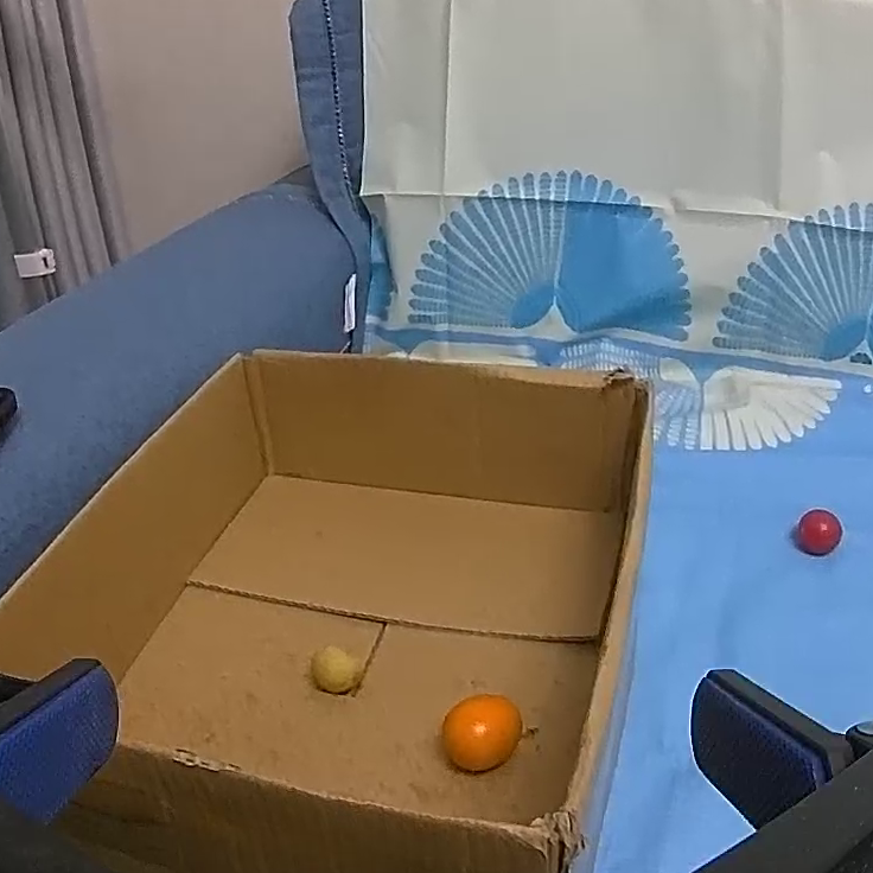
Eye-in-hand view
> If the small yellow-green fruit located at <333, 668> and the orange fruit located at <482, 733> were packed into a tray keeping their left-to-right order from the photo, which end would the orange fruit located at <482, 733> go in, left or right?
right
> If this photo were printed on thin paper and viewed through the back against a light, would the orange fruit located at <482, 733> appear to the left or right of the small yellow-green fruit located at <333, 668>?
left
